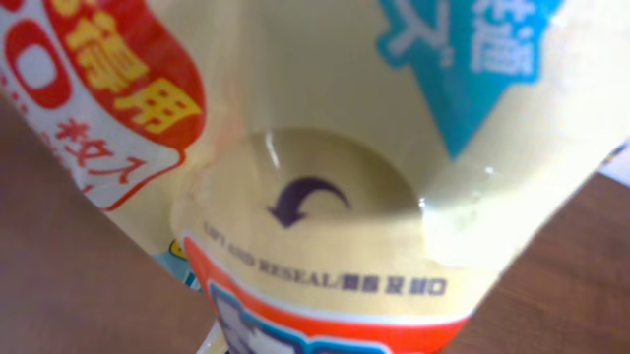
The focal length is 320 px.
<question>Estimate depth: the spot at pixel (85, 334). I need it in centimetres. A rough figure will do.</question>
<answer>18 centimetres</answer>
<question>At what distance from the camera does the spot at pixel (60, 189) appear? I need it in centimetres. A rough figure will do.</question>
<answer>20 centimetres</answer>
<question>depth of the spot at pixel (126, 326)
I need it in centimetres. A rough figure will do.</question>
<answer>19 centimetres</answer>
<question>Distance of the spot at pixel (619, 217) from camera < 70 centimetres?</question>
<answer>yes</answer>
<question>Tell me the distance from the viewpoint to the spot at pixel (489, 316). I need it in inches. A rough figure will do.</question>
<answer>10 inches</answer>
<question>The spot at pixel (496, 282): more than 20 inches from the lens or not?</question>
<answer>no</answer>
